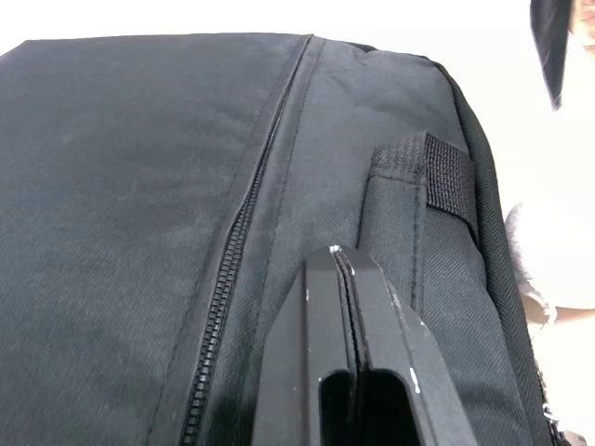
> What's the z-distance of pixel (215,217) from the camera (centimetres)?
11.7 centimetres, roughly.
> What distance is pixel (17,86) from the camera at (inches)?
Roughly 7.6 inches from the viewpoint.
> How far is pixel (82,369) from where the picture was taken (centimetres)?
Close to 8.7 centimetres.
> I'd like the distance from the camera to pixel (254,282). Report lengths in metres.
Approximately 0.095 metres.
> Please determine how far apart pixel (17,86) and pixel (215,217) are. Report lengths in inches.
Close to 6.3 inches.
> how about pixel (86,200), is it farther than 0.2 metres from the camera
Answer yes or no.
No.
